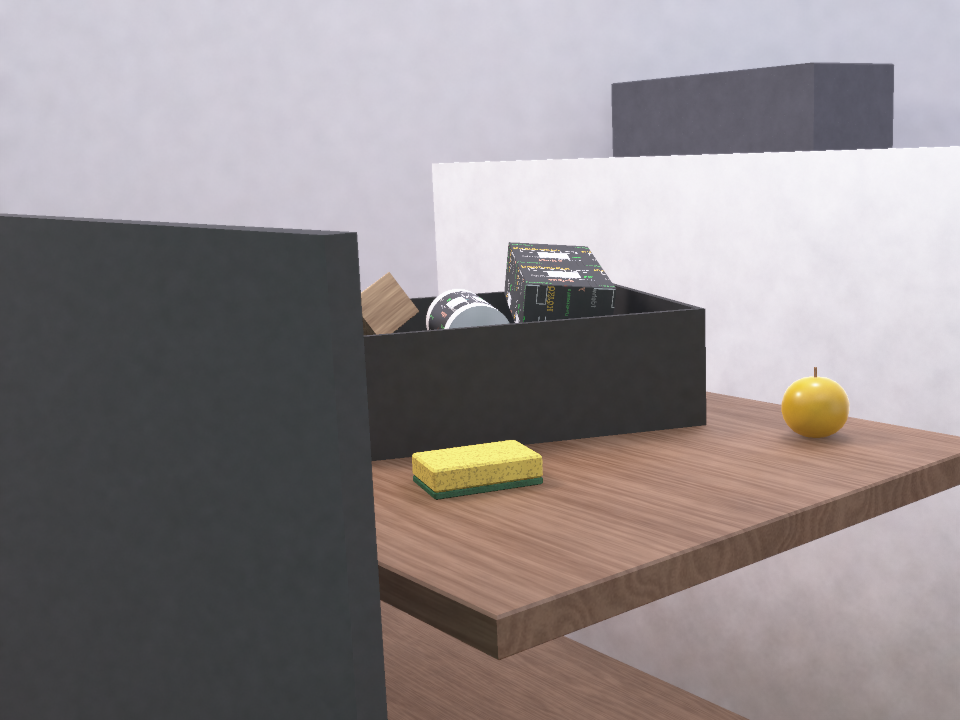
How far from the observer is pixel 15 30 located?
14.302 feet

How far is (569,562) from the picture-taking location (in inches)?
31.89

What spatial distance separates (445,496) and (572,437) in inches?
8.58

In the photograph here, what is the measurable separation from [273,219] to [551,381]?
3405 mm

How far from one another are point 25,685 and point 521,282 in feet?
2.25

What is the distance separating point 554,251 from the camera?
1.30 m

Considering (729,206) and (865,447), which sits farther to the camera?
(729,206)

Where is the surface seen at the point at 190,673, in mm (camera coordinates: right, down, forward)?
(-212, 230, 849)

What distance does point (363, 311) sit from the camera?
1171mm

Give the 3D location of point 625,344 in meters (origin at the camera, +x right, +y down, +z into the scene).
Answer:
(0.144, -0.015, 1.146)

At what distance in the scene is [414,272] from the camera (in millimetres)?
4362

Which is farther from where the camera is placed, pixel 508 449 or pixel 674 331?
pixel 674 331

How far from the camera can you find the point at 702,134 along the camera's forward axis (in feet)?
11.80

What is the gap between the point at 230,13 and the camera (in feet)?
13.98

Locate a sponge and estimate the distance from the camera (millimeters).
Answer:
(476,469), 977 millimeters

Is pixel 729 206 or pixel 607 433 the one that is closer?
pixel 607 433

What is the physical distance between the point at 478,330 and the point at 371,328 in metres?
0.13

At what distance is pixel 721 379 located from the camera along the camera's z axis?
5.823 feet
